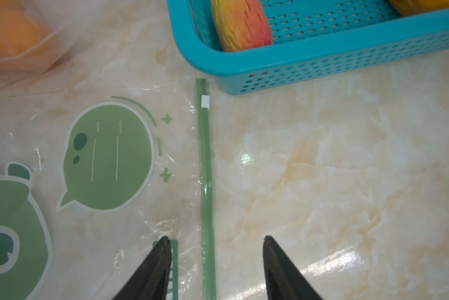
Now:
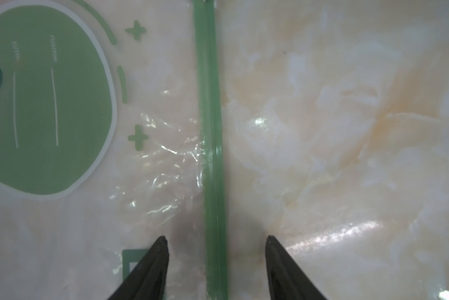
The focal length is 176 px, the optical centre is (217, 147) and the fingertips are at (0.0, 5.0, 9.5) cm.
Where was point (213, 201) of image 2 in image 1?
[206, 210]
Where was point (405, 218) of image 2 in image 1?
[305, 216]
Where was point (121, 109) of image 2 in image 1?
[156, 159]
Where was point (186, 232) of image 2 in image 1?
[191, 228]
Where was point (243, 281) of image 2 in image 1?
[223, 257]
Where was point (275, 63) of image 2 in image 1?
[238, 137]
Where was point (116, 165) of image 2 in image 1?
[152, 191]
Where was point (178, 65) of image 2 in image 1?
[188, 137]
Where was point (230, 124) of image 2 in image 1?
[215, 168]
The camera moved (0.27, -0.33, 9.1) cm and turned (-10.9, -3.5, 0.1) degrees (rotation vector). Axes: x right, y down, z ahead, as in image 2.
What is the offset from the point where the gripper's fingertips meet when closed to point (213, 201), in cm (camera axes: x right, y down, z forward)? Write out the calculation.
Same point in image 1: (206, 210)
Lens distortion: small, but non-square pixels can throw off triangulation
Depth: about 10.1 cm
Right of the camera: about -0.2 cm
Down from the camera: about 2.9 cm
Offset = (right, down, depth) - fingertips = (-0.2, 2.9, 10.1) - (0.0, 5.0, 9.5) = (-0.2, -2.1, 0.6) cm
Would the fingertips close on that exact spot? maybe
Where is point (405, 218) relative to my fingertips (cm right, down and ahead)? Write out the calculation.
Same point in image 1: (305, 216)
Lens distortion: small
Without the rotation = (305, 216) rotated by (10.9, 3.5, -0.1) degrees = (314, 181)
Parallax in x = 314 - 405 = -91 px
Pixels from centre = 314 - 217 = 97 px
Depth = (focal length * move right - pixels from centre * move ahead) / parallax = (176 * 0.27 - 97 * 9.1) / (-91) = (47.52 - 882.7) / (-91) = -835.18 / (-91) = 9.2 cm
Right of the camera: about 9.9 cm
Down from the camera: about 3.5 cm
Offset = (right, down, depth) - fingertips = (9.9, 3.5, 9.2) - (0.0, 5.0, 9.5) = (9.9, -1.5, -0.3) cm
Would the fingertips close on that exact spot? no
